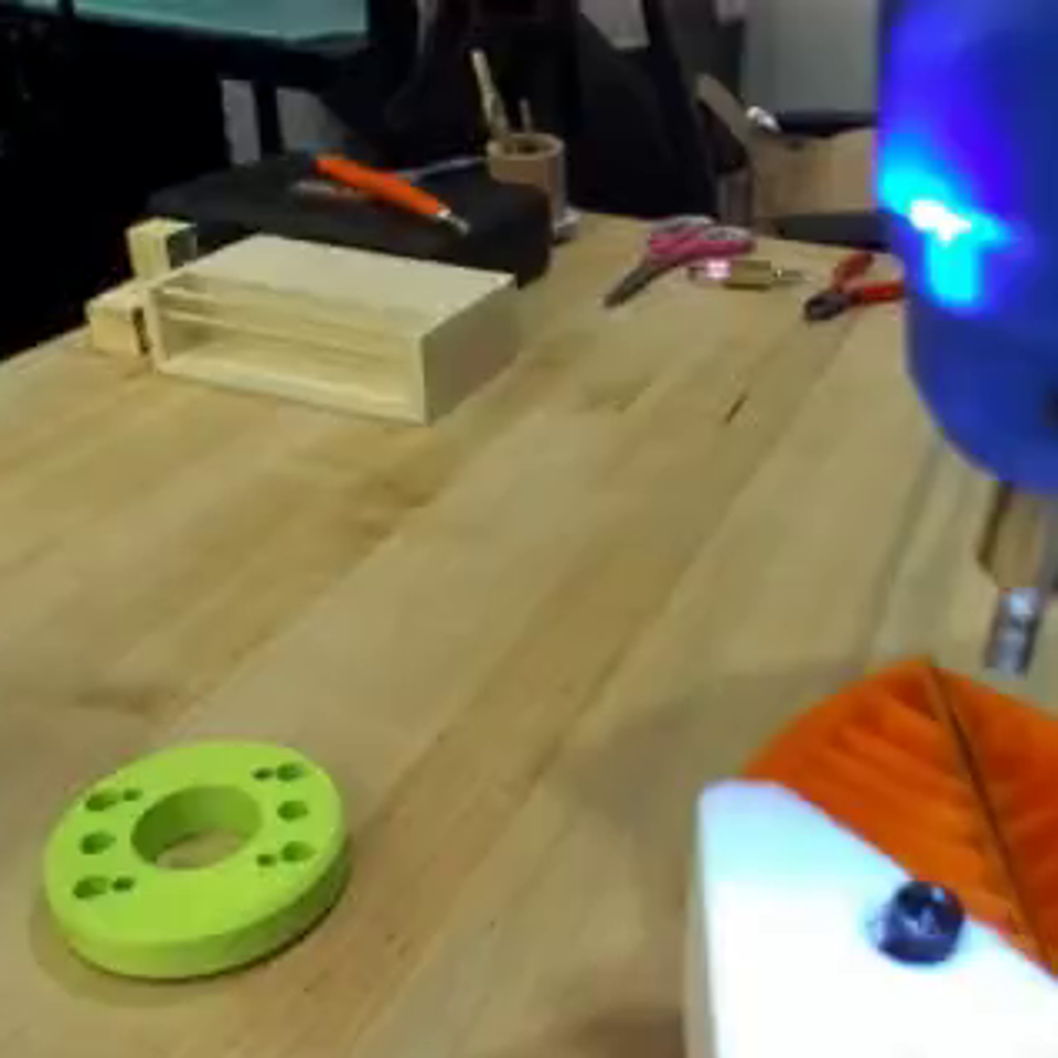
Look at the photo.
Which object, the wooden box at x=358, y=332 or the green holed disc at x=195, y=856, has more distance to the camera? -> the wooden box
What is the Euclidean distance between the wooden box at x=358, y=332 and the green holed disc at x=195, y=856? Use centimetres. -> 36.8 cm
